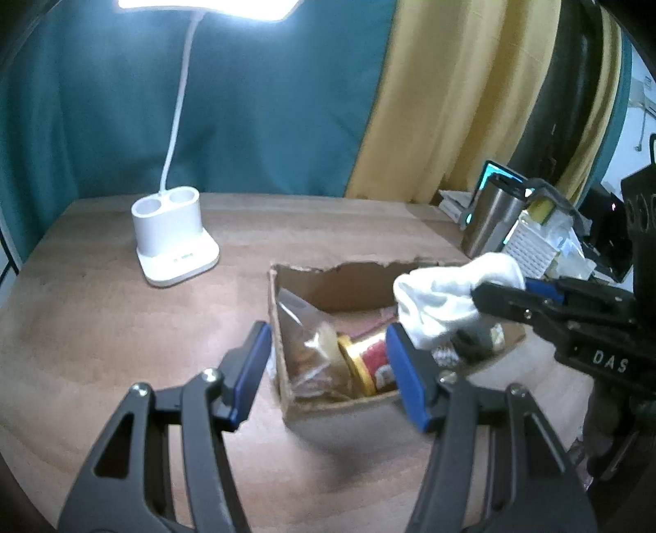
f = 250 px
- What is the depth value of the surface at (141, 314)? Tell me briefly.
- 21 centimetres from the camera.
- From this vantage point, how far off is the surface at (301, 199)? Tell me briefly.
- 47 centimetres or so.
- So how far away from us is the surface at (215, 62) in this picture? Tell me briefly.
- Depth: 26 centimetres.
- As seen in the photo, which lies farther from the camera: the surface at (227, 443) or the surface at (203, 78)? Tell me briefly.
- The surface at (203, 78) is further away.
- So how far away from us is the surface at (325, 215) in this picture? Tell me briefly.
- 44 centimetres or so.
